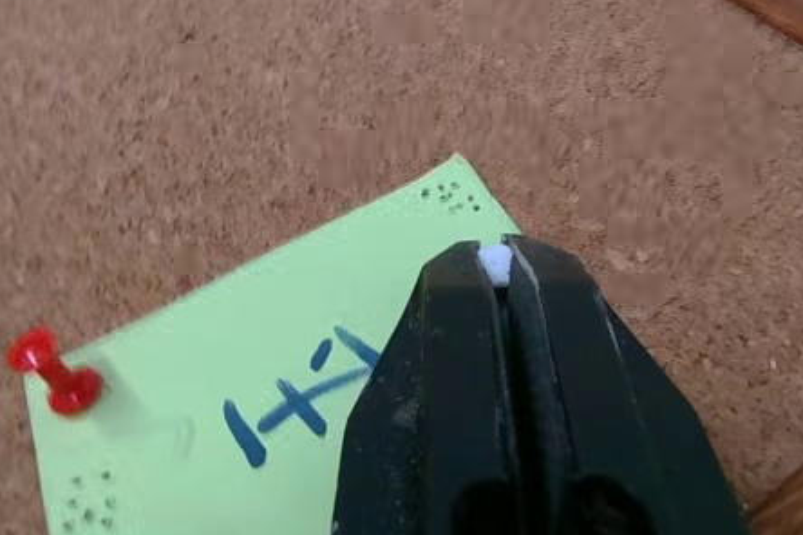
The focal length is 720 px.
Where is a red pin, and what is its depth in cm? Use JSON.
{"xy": [60, 375], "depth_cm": 9.9}
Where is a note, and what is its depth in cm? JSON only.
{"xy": [219, 449], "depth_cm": 9.7}
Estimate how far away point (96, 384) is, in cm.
10.3
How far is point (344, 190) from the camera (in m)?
0.124
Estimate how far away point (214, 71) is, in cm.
14.5
